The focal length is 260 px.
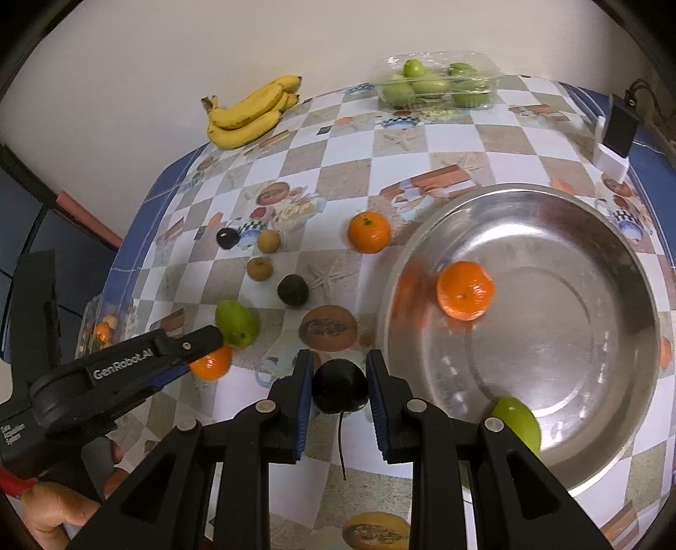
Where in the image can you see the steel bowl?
(634,271)

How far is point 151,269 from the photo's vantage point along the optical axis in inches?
15.20

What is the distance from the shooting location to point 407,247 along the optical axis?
17.9cm

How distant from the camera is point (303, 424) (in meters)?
0.077

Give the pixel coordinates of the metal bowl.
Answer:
(591, 282)

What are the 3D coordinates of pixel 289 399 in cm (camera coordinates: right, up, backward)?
(-1.6, -3.7, -8.2)

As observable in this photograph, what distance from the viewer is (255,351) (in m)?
0.231

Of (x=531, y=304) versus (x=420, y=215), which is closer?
(x=531, y=304)

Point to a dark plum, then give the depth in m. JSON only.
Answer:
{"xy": [341, 386], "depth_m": 0.107}

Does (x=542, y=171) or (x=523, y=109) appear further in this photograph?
(x=523, y=109)

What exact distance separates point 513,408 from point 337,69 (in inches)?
21.92

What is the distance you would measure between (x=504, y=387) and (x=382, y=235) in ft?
0.490

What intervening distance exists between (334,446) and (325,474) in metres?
0.025

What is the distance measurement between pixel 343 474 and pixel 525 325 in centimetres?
17.5

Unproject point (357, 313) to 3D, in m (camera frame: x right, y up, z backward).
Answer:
(0.017, -0.018, -0.210)

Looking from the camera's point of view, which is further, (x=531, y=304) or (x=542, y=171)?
(x=542, y=171)

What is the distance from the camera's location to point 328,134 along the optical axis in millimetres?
327

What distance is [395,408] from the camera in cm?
7.8

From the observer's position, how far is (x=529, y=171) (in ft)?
0.632

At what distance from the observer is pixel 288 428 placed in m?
0.071
